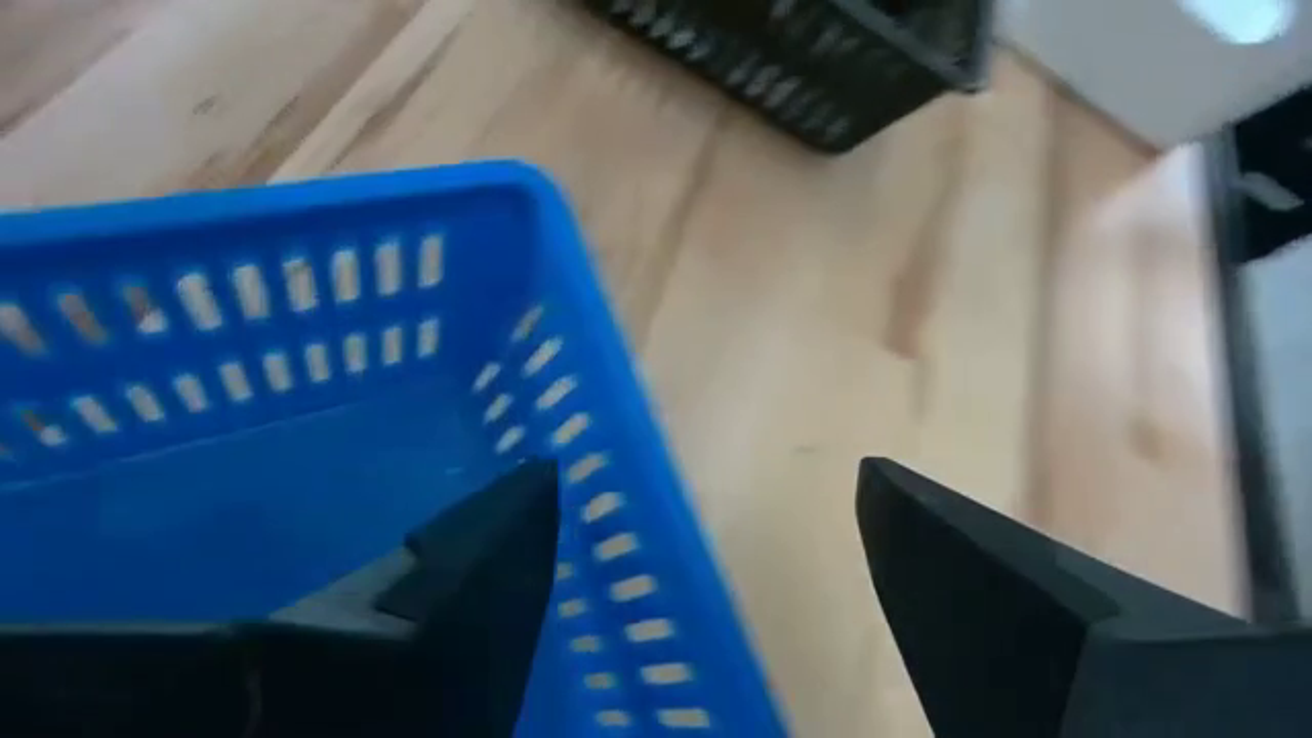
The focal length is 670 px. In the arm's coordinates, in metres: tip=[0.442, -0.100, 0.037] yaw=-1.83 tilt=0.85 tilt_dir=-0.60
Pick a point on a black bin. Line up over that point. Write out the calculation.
Black bin: at (835, 64)
Going straight down, the gripper lands at: (624, 548)
Gap right in the image ≈ 0.047 m
Gap up in the image ≈ 0.134 m
Image right, in the arm's axes = (cos(yaw), sin(yaw)) = (cos(-1.83), sin(-1.83)) = (-0.256, -0.967)
Image up, in the arm's axes = (-sin(yaw), cos(yaw)) = (0.967, -0.256)
Move = gap right · image right + gap up · image up = 0.047 · (-0.256, -0.967) + 0.134 · (0.967, -0.256) = (0.118, -0.080) m
New position = tip + move = (0.442, -0.100) + (0.118, -0.080) = (0.560, -0.180) m
Length of the move = √(0.118² + (-0.080)²) = 0.143 m
Lined up to begin with (within 0.02 m)? 0.143 ≥ 0.02, so no
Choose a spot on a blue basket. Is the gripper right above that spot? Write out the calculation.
Blue basket: at (298, 351)
Going straight down, the gripper lands at: (624, 548)
Gap right in the image ≈ -0.071 m
Gap up in the image ≈ 0.028 m
Image right, in the arm's axes = (cos(yaw), sin(yaw)) = (cos(-1.83), sin(-1.83)) = (-0.256, -0.967)
Image up, in the arm's axes = (-sin(yaw), cos(yaw)) = (0.967, -0.256)
Move = gap right · image right + gap up · image up = -0.071 · (-0.256, -0.967) + 0.028 · (0.967, -0.256) = (0.045, 0.061) m
New position = tip + move = (0.442, -0.100) + (0.045, 0.061) = (0.487, -0.039) m
Length of the move = √(0.045² + 0.061²) = 0.076 m
Lined up (within 0.02 m)? 0.076 ≥ 0.02, so no
